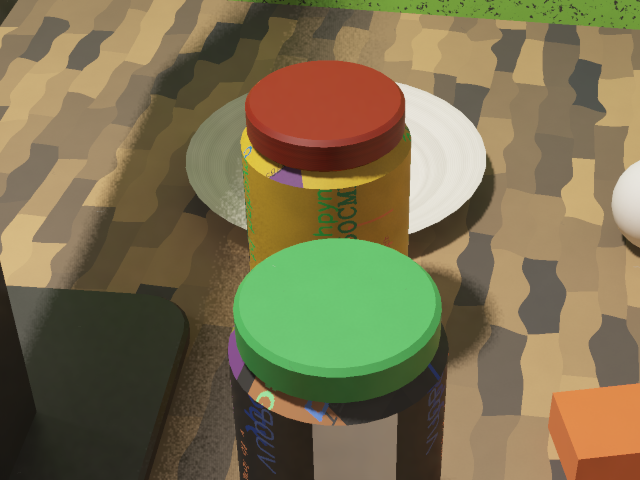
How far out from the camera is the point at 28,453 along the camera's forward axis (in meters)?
0.497

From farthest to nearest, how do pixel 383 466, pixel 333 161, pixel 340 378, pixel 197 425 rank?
pixel 197 425 > pixel 333 161 > pixel 383 466 > pixel 340 378

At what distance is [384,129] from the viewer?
1.543 ft

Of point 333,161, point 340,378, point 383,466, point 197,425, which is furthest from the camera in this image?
point 197,425

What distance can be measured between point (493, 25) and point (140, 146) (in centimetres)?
26.0

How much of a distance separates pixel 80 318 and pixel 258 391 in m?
0.206

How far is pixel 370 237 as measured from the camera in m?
0.492

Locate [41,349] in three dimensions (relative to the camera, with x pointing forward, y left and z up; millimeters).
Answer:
(546, 127, -50)

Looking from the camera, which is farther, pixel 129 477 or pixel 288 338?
pixel 129 477

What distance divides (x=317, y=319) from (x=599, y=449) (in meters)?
0.161

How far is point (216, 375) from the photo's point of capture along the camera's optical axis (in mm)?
545

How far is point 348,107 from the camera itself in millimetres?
481

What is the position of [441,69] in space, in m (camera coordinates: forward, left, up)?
(0.755, -0.077, 0.108)

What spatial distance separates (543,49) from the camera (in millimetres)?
772

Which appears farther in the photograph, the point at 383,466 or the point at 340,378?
the point at 383,466

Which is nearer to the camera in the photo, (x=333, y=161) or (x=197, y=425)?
(x=333, y=161)

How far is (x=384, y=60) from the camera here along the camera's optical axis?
2.512 feet

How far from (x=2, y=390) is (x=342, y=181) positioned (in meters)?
0.158

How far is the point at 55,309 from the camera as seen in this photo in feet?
1.863

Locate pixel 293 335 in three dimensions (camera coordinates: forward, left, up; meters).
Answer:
(0.373, 0.008, -0.030)

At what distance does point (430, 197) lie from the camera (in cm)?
63.0

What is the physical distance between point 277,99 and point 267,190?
3.8cm

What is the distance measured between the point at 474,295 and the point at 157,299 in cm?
15.4
